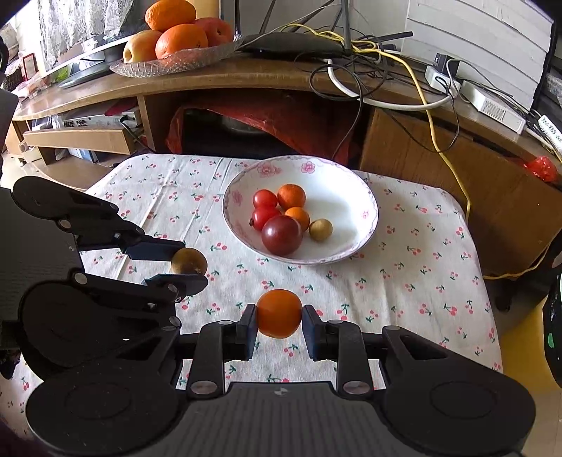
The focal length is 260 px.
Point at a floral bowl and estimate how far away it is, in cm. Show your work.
Pixel: (365, 197)
Opposite edges: (222, 207), (378, 213)
Size in the image = √((378 − 222)² + (213 − 207)²) = 156 px
Actual size ≈ 18.0 cm
Depth = focal length × actual size ÷ size in the image = 260 × 18.0 ÷ 156 = 30.0 cm
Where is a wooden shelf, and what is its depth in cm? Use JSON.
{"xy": [246, 76], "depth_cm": 30.8}
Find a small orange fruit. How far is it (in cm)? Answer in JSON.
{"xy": [279, 313], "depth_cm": 14.5}
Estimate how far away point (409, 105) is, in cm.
27.3
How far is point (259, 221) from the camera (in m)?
0.285
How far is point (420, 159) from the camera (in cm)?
34.0
